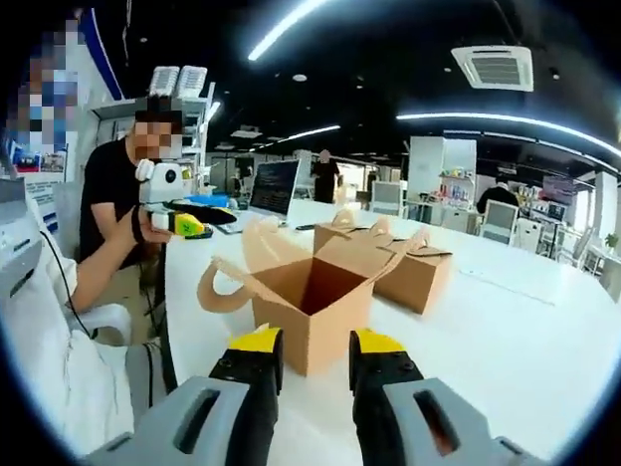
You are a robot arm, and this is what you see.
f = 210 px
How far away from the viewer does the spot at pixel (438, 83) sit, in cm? 205
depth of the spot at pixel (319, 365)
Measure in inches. 7
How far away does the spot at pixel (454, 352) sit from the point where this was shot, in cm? 18
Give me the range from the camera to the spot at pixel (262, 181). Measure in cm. 96
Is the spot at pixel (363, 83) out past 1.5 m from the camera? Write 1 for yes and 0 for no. 1
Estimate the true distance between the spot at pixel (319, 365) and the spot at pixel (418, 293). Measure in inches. 7
